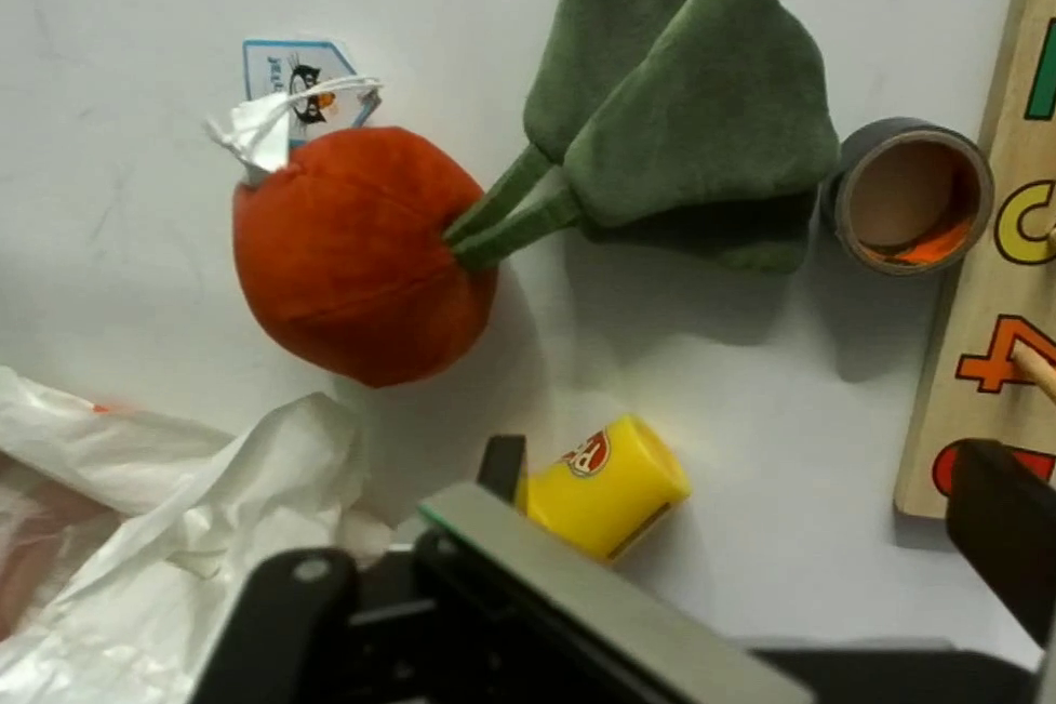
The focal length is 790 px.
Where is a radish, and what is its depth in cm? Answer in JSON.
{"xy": [361, 262], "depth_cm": 21.5}
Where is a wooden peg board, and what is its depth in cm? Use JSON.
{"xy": [1054, 231], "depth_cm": 24.8}
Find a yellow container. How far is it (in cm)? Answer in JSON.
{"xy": [616, 485], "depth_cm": 27.1}
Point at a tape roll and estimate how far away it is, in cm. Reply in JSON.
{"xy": [913, 202], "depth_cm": 26.2}
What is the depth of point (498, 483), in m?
0.134
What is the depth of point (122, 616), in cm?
20.0
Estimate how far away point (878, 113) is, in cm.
25.3
